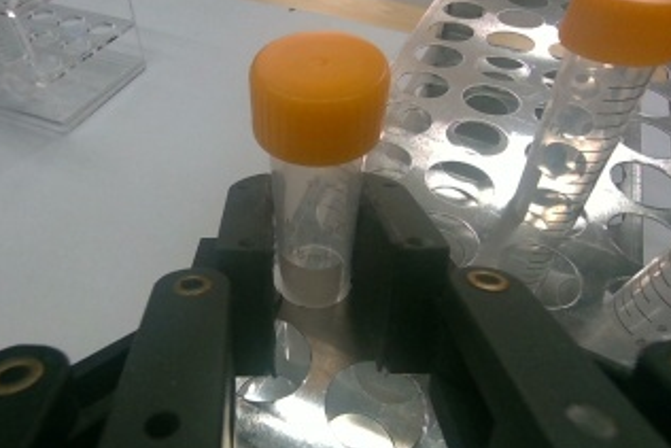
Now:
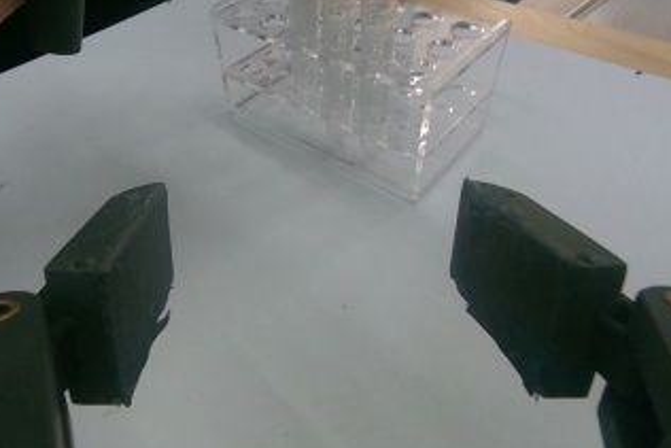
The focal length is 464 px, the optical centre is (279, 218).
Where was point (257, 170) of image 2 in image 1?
out of view
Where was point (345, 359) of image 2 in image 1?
out of view
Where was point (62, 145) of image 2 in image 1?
out of view
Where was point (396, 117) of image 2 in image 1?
[12, 47]
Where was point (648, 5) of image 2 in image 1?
out of view
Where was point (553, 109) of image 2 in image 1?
[214, 43]
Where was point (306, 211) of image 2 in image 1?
out of view
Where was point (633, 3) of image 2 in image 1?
out of view
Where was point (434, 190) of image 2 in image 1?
[89, 120]
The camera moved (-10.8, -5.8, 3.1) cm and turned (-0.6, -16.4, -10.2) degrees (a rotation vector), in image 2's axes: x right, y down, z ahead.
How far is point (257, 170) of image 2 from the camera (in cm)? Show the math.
Same point in image 1: out of view, so can't triangulate
Estimated depth ≈ 28.9 cm
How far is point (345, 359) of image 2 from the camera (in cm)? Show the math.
Same point in image 1: out of view, so can't triangulate
Estimated depth ≈ 20.1 cm
